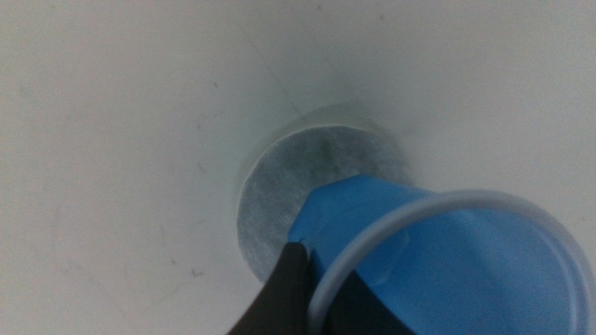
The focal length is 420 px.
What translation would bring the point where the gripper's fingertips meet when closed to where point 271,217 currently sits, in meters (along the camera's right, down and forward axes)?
(-0.018, -0.006, 0.077)

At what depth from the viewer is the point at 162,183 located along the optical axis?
0.183 metres

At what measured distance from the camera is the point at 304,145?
0.191m

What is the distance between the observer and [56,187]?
17.5 centimetres

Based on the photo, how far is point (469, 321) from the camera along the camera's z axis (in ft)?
0.577

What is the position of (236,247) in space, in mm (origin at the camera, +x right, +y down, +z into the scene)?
(-30, 36, 193)

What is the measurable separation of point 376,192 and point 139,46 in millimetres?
121

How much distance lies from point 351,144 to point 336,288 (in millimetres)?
112

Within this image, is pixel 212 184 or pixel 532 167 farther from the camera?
pixel 532 167

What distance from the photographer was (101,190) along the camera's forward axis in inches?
7.03

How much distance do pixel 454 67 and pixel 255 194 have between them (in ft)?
0.360

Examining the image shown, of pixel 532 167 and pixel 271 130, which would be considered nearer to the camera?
pixel 271 130

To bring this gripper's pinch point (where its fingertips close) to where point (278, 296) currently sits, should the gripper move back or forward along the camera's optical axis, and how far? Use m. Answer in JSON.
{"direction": "back", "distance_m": 0.032}

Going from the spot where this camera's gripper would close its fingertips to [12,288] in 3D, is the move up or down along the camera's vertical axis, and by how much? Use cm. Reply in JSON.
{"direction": "down", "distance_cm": 2.1}

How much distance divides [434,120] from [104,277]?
16.5 cm

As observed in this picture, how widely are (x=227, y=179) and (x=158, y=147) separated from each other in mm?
32

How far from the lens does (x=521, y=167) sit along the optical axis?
21.0cm

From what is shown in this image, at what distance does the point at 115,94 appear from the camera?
174mm

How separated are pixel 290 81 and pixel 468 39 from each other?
0.086 metres

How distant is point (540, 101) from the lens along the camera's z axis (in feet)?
0.683

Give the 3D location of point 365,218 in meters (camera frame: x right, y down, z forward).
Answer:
(0.028, 0.022, 0.187)

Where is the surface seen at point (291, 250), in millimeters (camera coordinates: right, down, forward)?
(-3, 21, 110)

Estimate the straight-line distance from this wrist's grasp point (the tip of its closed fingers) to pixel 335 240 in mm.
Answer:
63

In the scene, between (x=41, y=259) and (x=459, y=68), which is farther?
(x=459, y=68)

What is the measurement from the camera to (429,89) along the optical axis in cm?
19.7
